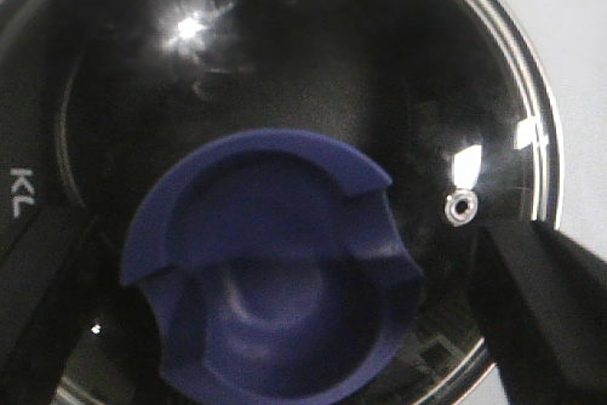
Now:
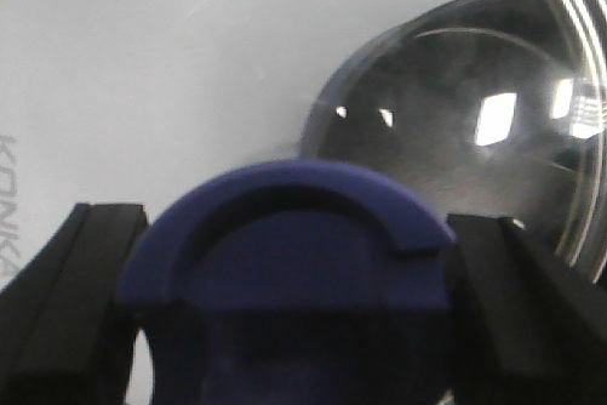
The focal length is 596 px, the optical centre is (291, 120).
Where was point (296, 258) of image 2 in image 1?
moved
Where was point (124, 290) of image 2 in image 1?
on the gripper
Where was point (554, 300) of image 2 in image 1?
on the gripper
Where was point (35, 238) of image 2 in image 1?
out of view
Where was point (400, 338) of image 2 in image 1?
moved
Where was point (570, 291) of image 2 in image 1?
on the gripper
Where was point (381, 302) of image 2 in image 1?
moved
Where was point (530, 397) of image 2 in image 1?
on the gripper
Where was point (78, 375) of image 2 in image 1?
on the gripper
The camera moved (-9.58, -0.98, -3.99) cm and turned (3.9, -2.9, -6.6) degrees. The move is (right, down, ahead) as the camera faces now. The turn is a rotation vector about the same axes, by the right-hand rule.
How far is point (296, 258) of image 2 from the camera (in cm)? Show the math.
Same point in image 1: it moved, so can't triangulate
Depth ~ 9.5 cm
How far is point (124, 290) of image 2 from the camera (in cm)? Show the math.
Same point in image 1: it moves with the camera, so can't triangulate
Depth ~ 8.9 cm
